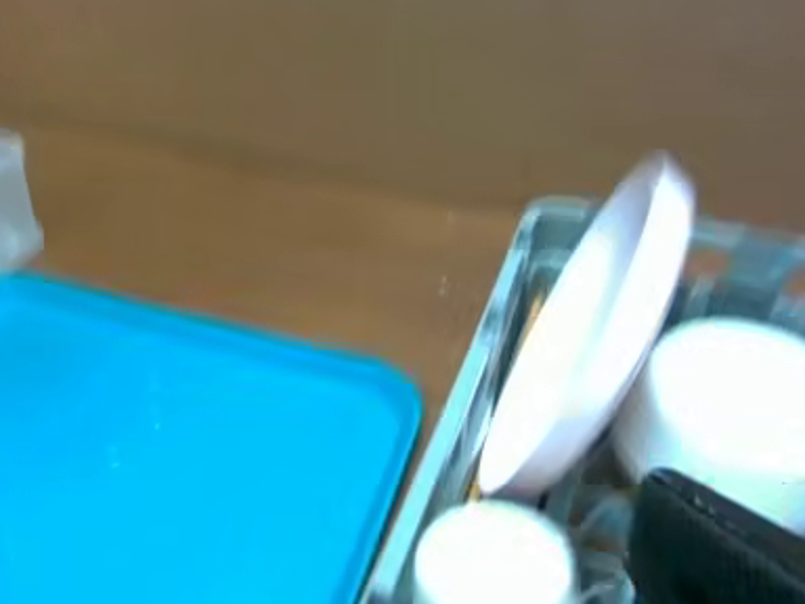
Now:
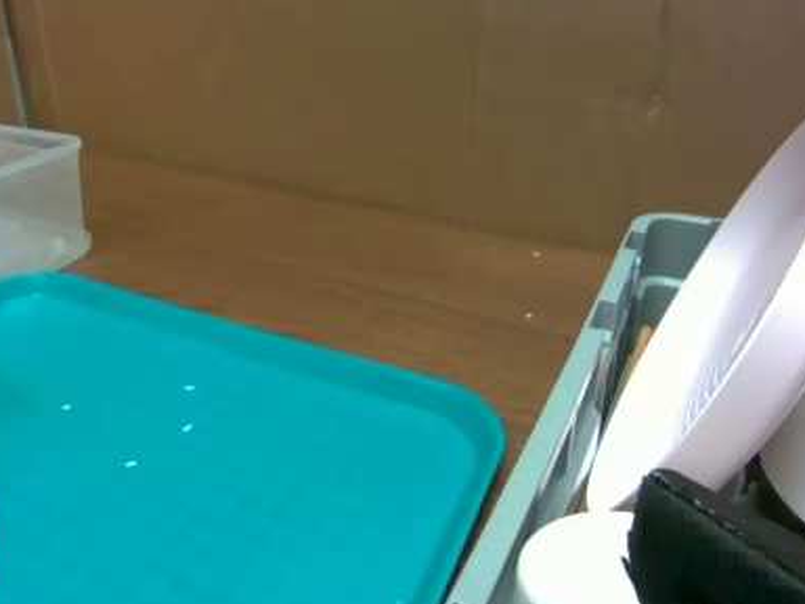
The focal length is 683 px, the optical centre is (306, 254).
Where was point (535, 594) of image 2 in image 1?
[426, 588]
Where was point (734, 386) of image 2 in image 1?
[559, 426]
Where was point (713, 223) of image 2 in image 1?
[586, 220]
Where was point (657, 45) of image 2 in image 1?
[550, 30]
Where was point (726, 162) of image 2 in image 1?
[611, 134]
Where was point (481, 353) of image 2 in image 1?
[403, 325]
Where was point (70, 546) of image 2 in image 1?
[72, 539]
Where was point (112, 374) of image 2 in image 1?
[83, 374]
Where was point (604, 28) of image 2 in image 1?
[504, 14]
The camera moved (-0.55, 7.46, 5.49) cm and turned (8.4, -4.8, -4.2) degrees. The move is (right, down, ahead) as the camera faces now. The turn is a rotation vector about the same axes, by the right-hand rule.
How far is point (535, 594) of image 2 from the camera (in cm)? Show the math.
Match in image 1: (426, 588)
Lens distortion: small
Without the rotation = (426, 588) rotated by (-8.4, 4.8, 4.2) degrees = (468, 742)
Disparity in y = 742 − 594 = 148 px
Pixels from centre = 742 − 254 = 488 px
Depth = (focal length × move down − pixels from centre × move ahead) ÷ disparity = (683 × 7.46 − 488 × 5.49) ÷ 148 = (5095.18 − 2679.12) ÷ 148 = 2416.06 ÷ 148 = 16.3 cm
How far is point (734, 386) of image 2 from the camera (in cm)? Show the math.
Match in image 1: (559, 426)
Lens distortion: small
Without the rotation = (559, 426) rotated by (-8.4, 4.8, 4.2) degrees = (623, 568)
Disparity in y = 568 − 386 = 182 px
Pixels from centre = 568 − 254 = 314 px
Depth = (focal length × move down − pixels from centre × move ahead) ÷ disparity = (683 × 7.46 − 314 × 5.49) ÷ 182 = (5095.18 − 1723.86) ÷ 182 = 3371.32 ÷ 182 = 18.5 cm
